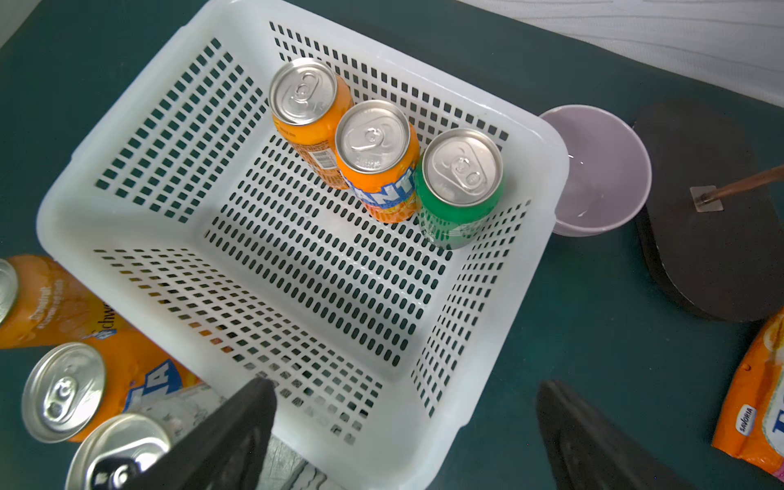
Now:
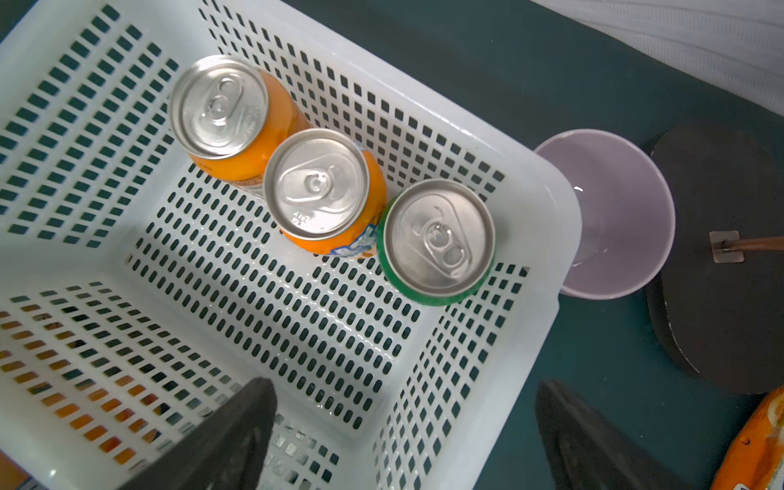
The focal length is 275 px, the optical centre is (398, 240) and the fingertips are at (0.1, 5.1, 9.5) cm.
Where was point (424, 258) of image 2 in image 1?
[452, 182]
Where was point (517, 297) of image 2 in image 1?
[523, 220]
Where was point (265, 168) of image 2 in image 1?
[335, 129]
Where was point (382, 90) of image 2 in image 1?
[413, 79]
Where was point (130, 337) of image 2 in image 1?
[213, 286]
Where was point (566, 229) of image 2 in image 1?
[556, 162]
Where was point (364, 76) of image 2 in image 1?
[399, 69]
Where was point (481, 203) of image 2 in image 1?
[491, 145]
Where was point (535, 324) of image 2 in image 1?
[536, 232]
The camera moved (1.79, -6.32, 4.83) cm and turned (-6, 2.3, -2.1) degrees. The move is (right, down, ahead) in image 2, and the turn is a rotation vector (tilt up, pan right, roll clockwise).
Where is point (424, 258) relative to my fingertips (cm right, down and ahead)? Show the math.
Match in image 1: (452, 182)
Lens distortion: small
Corrected for the turn = (452, 182) rotated by (6, -2.3, 2.1) degrees = (445, 154)
Parallax in y = 154 - 258 = -104 px
Pixels from centre = 154 - 240 = -86 px
Depth = (focal length × move down - pixels from centre × move ahead) / parallax = (275 × (-6.32) - (-86) × 4.83) / (-104) = (-1738 - (-415.38)) / (-104) = -1322.62 / (-104) = 12.7 cm
Right of the camera = (x - centre x) × depth / focal length = (424 - 398) × 12.7 / 275 = 1.2 cm
Down from the camera = (y - centre y) × depth / focal length = (258 - 240) × 12.7 / 275 = 0.8 cm
Offset = (right, down, depth) - fingertips = (1.2, 0.8, 12.7) - (0.1, 5.1, 9.5) = (1.1, -4.3, 3.2) cm
Between the fingers? no
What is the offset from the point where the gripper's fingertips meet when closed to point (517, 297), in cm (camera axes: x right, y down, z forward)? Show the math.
Match in image 1: (523, 220)
Lens distortion: small
Corrected for the turn = (523, 220) rotated by (6, -2.3, 2.1) degrees = (513, 196)
Parallax in y = 196 - 297 = -101 px
Pixels from centre = 196 - 240 = -44 px
Depth = (focal length × move down - pixels from centre × move ahead) / parallax = (275 × (-6.32) - (-44) × 4.83) / (-101) = (-1738 - (-212.52)) / (-101) = -1525.48 / (-101) = 15.1 cm
Right of the camera = (x - centre x) × depth / focal length = (517 - 398) × 15.1 / 275 = 6.5 cm
Down from the camera = (y - centre y) × depth / focal length = (297 - 240) × 15.1 / 275 = 3.1 cm
Offset = (right, down, depth) - fingertips = (6.5, 3.1, 15.1) - (0.1, 5.1, 9.5) = (6.4, -2.0, 5.6) cm
Between the fingers? no
